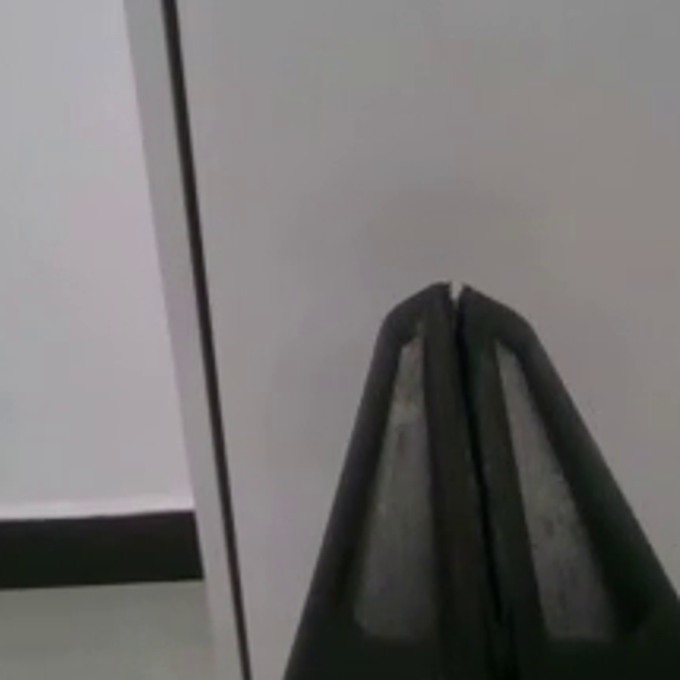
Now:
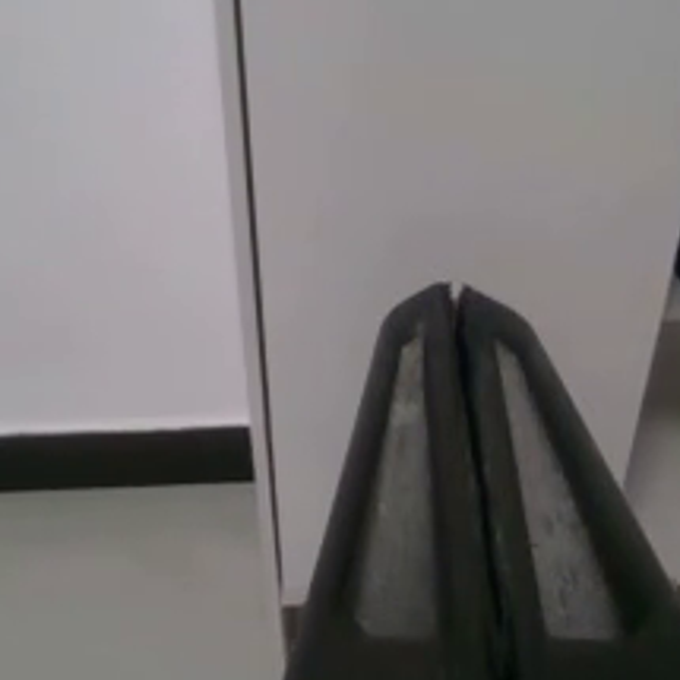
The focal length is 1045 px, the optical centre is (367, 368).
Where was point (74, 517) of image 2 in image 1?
out of view
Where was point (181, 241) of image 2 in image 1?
[107, 262]
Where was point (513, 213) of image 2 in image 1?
[662, 226]
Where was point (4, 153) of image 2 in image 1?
out of view
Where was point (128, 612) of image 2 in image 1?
out of view
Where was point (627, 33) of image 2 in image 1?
out of view
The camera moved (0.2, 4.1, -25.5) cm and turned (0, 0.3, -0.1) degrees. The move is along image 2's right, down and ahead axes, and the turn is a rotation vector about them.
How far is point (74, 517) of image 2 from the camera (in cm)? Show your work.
Match in image 1: out of view, so can't triangulate
Depth ~ 94.9 cm
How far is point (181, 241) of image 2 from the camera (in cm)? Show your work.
Match in image 1: (107, 262)
Lens distortion: small
Corrected for the turn = (107, 262) rotated by (0, -0.3, 0.1) degrees = (101, 261)
Shift in x = 101 - 181 = -80 px
Pixels from centre = 101 - 367 = -266 px
Depth = (focal length * move right - pixels from centre * move ahead) / shift = (1045 * 0.2 - (-266) * (-25.5)) / (-80) = (209 - 6783) / (-80) = -6574 / (-80) = 82.2 cm
